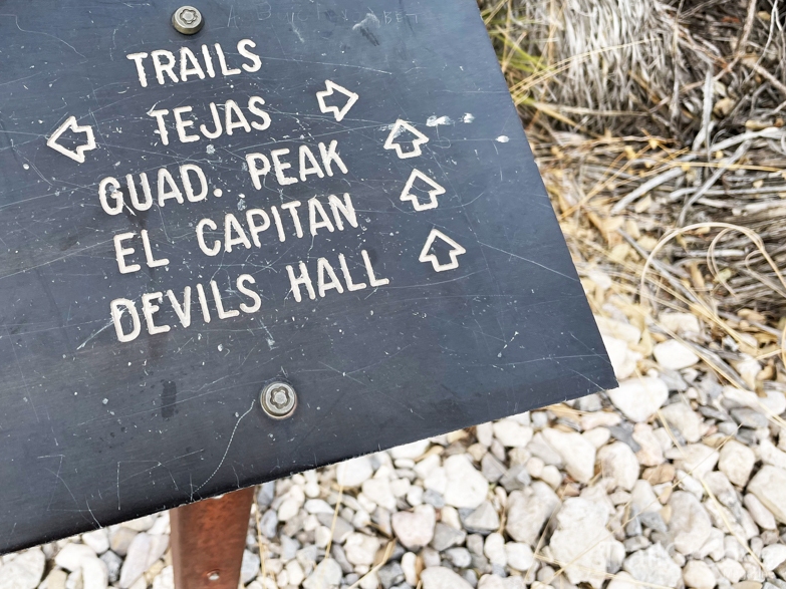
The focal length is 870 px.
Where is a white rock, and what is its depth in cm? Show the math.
Pixel: (688, 522)
Opposite edges: (684, 492), (692, 552)
Apparent size = √((692 − 684)² + (552 − 492)²) = 61 px
True size ≈ 5.5 cm
Distance = focal length × true size ÷ apparent size = 870 × 5.5 ÷ 61 = 78.4 cm
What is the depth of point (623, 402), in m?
0.852
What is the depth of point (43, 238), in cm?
52.7
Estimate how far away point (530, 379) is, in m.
0.547
